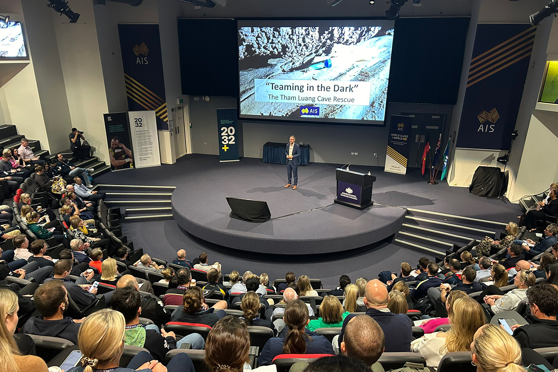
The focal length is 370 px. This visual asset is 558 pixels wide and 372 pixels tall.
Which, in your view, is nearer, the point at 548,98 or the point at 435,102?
the point at 548,98

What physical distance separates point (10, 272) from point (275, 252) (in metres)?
4.67

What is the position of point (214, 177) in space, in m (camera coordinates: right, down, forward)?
(-2.07, -0.28, 11.92)

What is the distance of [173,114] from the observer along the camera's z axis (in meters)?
13.3

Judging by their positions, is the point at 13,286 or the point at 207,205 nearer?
the point at 13,286

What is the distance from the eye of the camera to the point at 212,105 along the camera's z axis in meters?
14.0

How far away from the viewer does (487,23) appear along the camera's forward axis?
976 centimetres

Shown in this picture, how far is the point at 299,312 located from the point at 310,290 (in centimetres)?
242

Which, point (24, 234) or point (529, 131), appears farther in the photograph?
point (529, 131)

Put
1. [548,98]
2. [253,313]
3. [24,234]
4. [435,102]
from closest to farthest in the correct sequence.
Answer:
1. [253,313]
2. [24,234]
3. [548,98]
4. [435,102]

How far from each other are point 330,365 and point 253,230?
274 inches

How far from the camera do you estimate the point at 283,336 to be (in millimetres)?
3189

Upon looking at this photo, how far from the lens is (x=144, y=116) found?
499 inches

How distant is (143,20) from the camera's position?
12.1 metres

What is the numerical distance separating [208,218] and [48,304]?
234 inches

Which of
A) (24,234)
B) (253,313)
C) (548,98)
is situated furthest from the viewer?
(548,98)

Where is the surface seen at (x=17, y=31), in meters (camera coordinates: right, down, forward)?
(-7.55, -4.47, 10.66)

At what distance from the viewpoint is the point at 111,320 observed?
206 cm

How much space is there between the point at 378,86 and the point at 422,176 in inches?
128

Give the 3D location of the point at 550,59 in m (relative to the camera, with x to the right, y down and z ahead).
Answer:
(6.26, -2.90, 8.48)

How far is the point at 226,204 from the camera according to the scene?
9773 mm

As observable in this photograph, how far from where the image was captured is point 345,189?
953cm

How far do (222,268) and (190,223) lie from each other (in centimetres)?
159
